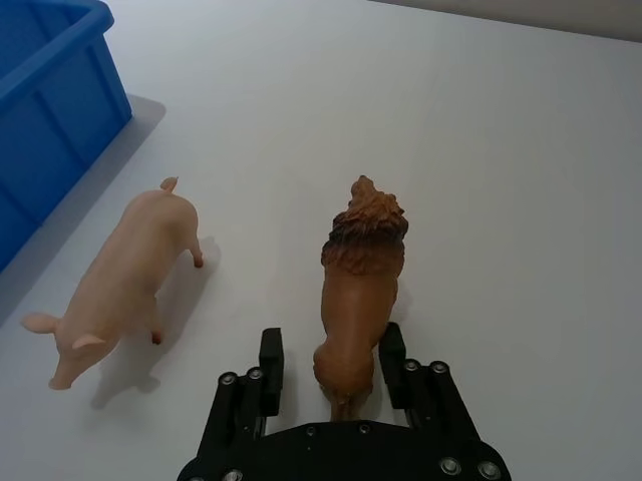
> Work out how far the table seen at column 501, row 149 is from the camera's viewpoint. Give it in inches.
10.8 in.
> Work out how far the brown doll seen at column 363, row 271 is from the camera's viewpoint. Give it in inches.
6.0 in.
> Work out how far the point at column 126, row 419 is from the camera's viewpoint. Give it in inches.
6.5 in.
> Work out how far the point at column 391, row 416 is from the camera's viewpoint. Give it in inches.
7.0 in.
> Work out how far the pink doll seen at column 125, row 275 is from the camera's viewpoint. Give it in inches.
6.1 in.
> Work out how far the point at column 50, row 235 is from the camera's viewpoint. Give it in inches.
8.7 in.
